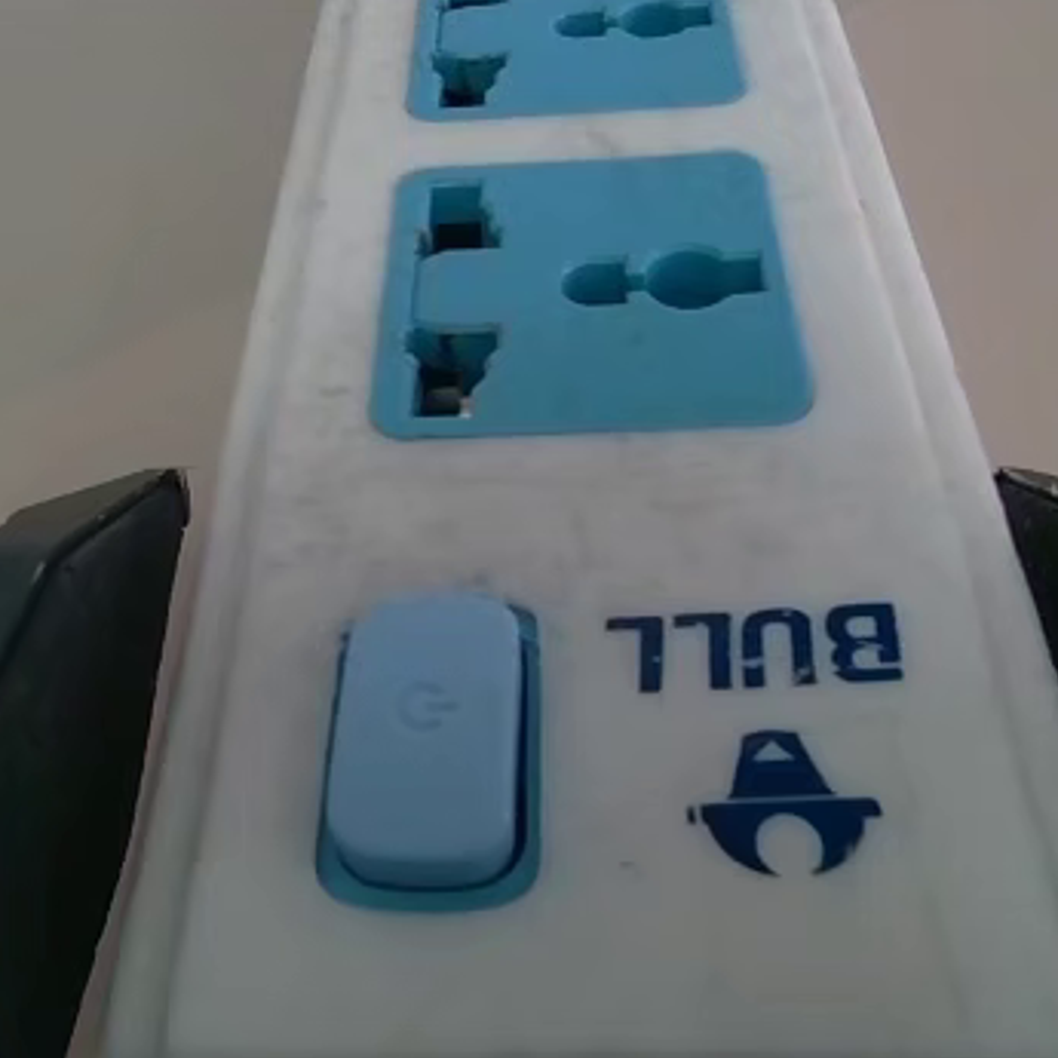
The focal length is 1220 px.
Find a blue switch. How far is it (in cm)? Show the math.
Position in the image: (433, 755)
Opposite edges: (426, 593), (426, 909)
Span in the image = 909 - 593 = 316 px
Real span ≈ 1.8 cm
Distance from the camera = focal length * real span / span in the image = 1220 * 1.8 / 316 = 6.9 cm
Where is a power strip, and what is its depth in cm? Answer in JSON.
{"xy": [617, 759], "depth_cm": 6.8}
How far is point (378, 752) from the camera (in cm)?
6.7
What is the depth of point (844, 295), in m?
0.091
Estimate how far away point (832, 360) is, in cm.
8.7
